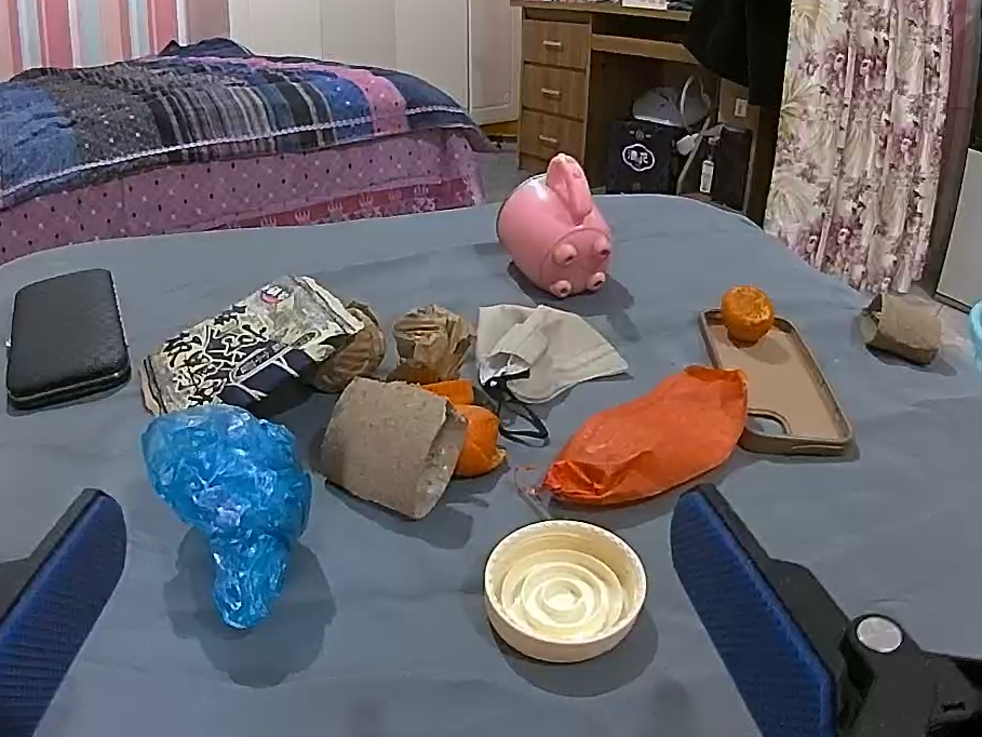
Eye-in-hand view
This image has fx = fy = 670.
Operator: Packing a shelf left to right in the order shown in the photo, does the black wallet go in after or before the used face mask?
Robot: before
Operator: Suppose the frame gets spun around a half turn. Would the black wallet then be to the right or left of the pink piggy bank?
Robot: right
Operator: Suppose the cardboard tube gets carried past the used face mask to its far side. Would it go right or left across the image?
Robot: right
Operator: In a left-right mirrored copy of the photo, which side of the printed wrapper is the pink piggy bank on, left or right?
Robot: left
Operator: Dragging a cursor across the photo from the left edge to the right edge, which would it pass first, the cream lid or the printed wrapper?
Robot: the printed wrapper
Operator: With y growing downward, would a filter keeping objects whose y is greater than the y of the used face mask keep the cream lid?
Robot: yes
